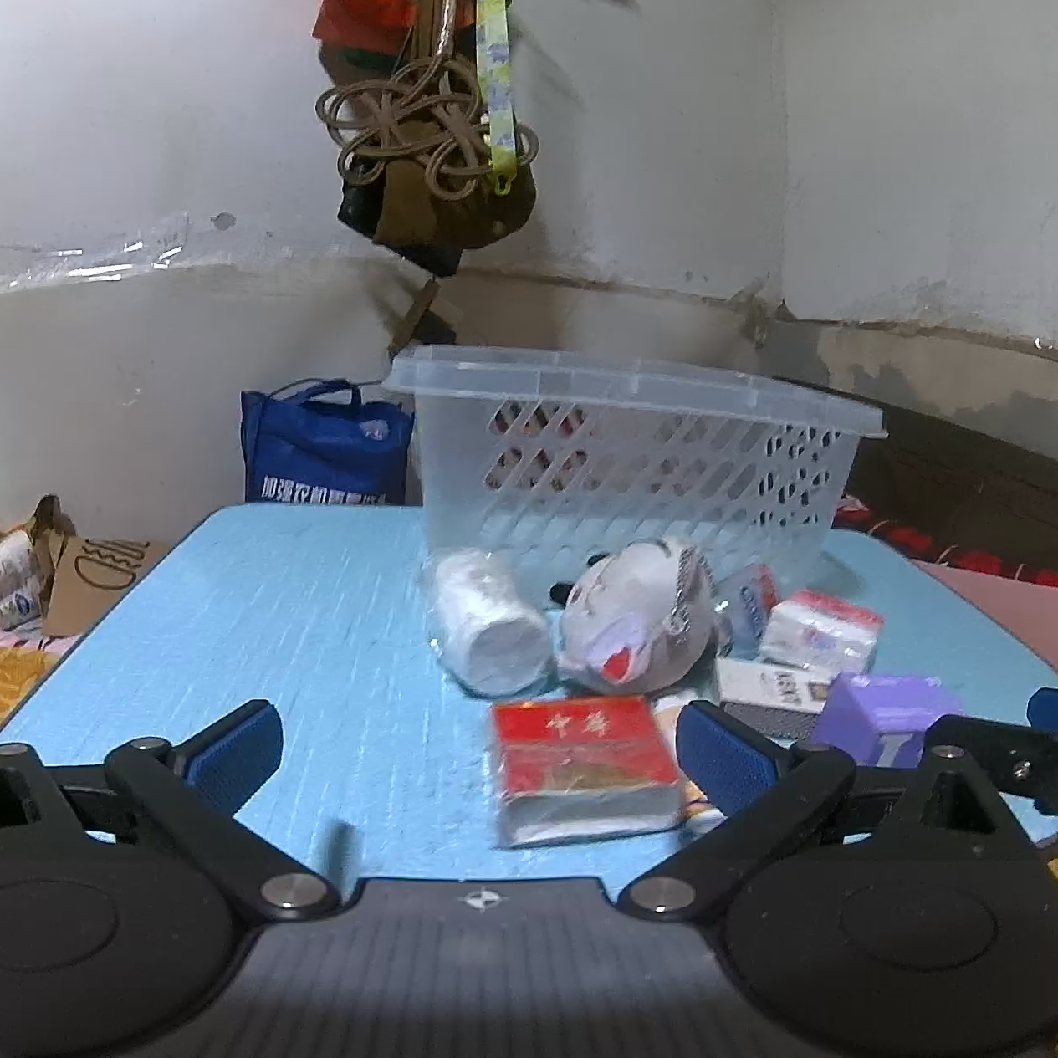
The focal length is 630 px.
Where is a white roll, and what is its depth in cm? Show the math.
Location: (488, 636)
Endpoints: (432, 628), (543, 615)
Span in pixels = √((543 - 432)² + (628 - 615)²) = 112 px
Actual span ≈ 4.6 cm
Distance from the camera = focal length · actual span / span in pixels = 630 · 4.6 / 112 = 25.9 cm
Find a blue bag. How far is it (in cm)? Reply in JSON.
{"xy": [307, 448], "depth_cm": 83.6}
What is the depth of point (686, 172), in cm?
101.6
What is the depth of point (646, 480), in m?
0.284
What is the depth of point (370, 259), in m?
0.886
